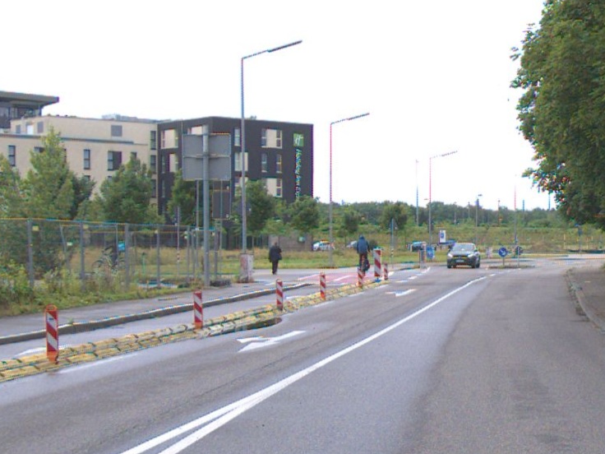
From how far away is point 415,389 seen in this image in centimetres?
1489

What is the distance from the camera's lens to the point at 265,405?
13.3m

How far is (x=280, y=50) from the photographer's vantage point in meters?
51.6

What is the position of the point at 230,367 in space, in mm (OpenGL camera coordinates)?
(-922, -1759, -17738)

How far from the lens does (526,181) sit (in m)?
62.7

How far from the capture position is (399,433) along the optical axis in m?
11.2

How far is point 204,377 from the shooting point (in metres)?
16.3

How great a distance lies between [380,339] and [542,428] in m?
11.7

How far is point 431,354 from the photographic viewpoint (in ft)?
63.5

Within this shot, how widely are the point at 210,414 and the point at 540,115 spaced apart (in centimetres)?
1809

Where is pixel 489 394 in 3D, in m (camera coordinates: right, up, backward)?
(2.01, -1.72, -14.17)

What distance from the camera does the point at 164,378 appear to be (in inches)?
643

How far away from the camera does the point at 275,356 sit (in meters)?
19.3

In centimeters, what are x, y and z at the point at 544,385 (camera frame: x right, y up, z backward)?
(278, -174, -1509)
